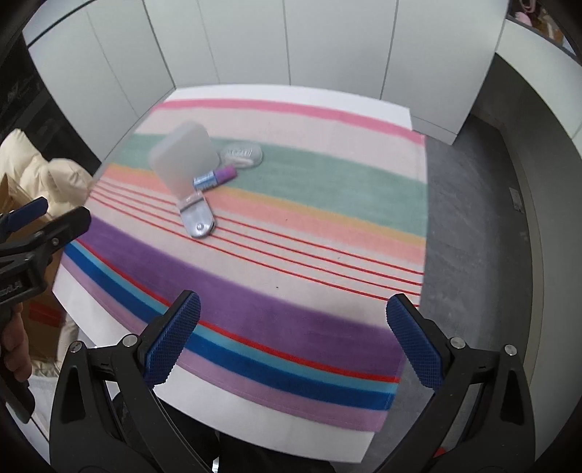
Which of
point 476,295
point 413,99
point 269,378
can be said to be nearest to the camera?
point 269,378

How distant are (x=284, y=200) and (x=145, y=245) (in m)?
0.192

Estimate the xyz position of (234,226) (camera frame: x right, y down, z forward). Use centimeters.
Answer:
(-6.6, -0.3, 25.2)

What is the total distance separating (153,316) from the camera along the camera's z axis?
20.7 centimetres

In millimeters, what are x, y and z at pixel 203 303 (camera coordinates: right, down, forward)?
(-94, 78, 214)

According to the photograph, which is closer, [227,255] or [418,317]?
[418,317]

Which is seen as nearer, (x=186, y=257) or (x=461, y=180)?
(x=186, y=257)

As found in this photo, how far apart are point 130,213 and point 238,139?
20.1 cm

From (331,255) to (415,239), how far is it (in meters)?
0.102

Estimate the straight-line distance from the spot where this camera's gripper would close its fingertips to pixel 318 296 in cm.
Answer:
9.2

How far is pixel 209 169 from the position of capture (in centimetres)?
28.2

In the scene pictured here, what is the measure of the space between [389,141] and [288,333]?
11.66 inches

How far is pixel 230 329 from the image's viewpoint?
202 mm

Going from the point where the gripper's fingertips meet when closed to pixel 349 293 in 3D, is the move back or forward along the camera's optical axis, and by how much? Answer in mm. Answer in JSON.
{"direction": "forward", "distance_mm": 83}

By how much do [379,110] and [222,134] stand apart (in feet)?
0.896

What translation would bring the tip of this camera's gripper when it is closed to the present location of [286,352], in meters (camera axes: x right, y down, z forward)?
(-0.006, 0.081, 0.061)

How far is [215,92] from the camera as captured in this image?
0.395m

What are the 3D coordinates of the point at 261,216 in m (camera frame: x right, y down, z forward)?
(-0.035, -0.015, 0.255)

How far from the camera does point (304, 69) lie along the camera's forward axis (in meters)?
0.896

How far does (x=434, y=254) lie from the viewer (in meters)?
0.684

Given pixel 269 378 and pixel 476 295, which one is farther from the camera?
pixel 476 295

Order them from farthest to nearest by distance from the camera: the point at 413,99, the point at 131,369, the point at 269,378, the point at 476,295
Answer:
the point at 413,99, the point at 476,295, the point at 269,378, the point at 131,369

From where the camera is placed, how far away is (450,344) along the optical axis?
0.200 feet

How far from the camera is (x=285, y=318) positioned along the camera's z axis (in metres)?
0.205

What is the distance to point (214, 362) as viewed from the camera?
0.613ft

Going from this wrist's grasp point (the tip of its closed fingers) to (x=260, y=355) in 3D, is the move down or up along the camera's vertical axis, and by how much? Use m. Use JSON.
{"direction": "down", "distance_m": 0.085}

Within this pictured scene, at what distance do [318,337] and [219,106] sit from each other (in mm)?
413
